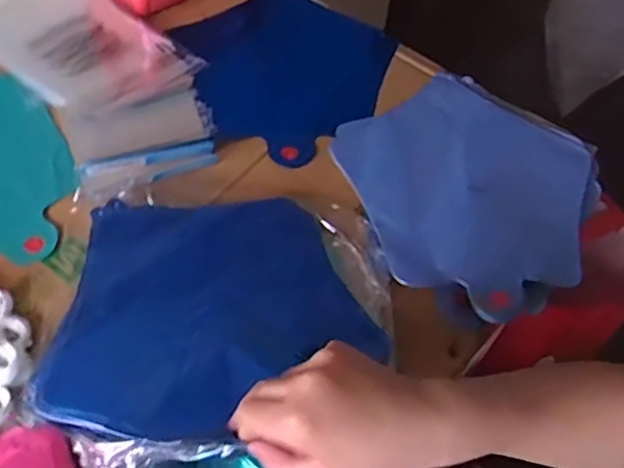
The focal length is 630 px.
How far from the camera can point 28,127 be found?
580 mm

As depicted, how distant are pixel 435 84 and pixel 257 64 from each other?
0.273m

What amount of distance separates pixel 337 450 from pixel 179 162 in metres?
0.305

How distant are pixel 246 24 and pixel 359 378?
0.563m

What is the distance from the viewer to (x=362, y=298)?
51.0 centimetres

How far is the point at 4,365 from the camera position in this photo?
1.444ft

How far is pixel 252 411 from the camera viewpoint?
0.352 m

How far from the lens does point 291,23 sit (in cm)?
76.3

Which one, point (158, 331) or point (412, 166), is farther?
point (412, 166)

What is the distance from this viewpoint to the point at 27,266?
0.503 metres

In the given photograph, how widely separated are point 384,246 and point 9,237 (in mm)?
311

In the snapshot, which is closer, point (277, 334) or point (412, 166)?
point (277, 334)

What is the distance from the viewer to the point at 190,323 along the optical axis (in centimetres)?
45.4

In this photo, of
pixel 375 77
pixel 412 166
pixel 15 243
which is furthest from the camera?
pixel 375 77

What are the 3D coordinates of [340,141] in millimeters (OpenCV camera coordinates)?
(27, -88, 603)

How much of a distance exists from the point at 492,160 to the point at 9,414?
1.528 ft

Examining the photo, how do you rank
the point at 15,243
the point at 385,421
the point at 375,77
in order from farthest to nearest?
the point at 375,77 > the point at 15,243 > the point at 385,421

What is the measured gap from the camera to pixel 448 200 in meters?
0.577

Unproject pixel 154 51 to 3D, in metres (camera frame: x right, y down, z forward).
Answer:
(-0.160, -0.186, 0.642)

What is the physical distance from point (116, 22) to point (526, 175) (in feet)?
1.499

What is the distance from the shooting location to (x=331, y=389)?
0.339 meters

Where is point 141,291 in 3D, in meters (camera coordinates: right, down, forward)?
(-0.126, 0.042, 0.467)

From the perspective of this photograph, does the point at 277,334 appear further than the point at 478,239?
No
